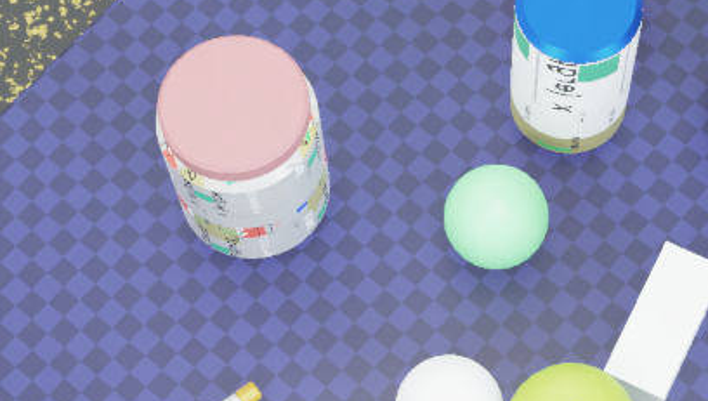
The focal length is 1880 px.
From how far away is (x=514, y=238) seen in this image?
0.99 m

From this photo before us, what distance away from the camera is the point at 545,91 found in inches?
39.11

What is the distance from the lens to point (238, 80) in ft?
3.14

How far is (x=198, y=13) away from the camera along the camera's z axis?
111.0cm

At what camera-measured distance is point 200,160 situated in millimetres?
942

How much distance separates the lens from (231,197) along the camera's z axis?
961 mm

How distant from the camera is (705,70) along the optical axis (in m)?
1.08
